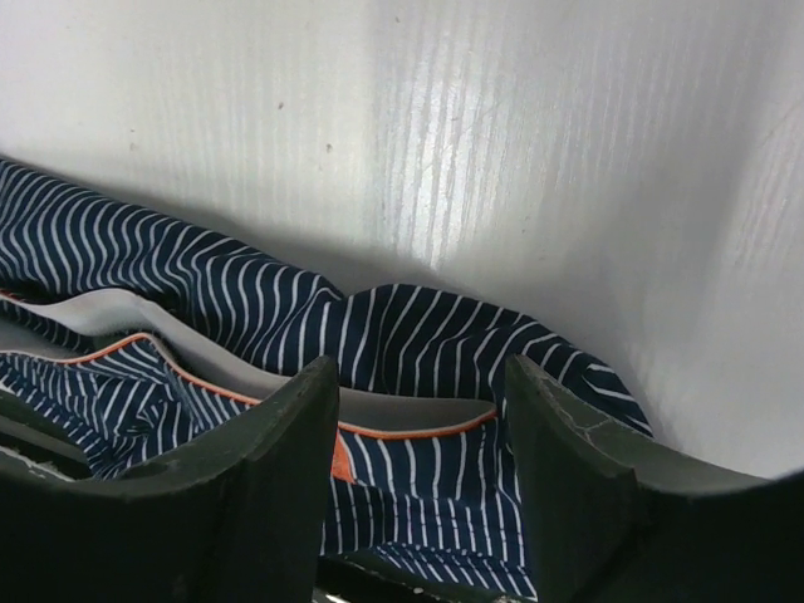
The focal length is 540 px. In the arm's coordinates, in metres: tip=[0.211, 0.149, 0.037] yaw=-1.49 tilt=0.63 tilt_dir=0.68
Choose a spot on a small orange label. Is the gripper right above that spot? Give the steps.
Small orange label: pixel (348, 476)
Spot straight below the gripper: (445, 336)
Gap right in the image ~ -0.024 m
Gap up in the image ~ -0.043 m
Image right, in the arm's axes = (cos(yaw), sin(yaw)) = (cos(-1.49), sin(-1.49)) = (0.081, -0.997)
Image up, in the arm's axes = (-sin(yaw), cos(yaw)) = (0.997, 0.081)
Move = gap right * image right + gap up * image up = -0.024 * (0.081, -0.997) + (-0.043) * (0.997, 0.081) = (-0.045, 0.020) m
Goal = tip + move = (0.211, 0.149) + (-0.045, 0.020) = (0.166, 0.169) m
Length of the move = sqrt((-0.045)**2 + 0.020**2) = 0.049 m
Lined up (within 0.02 m)? 0.049 >= 0.02, so no
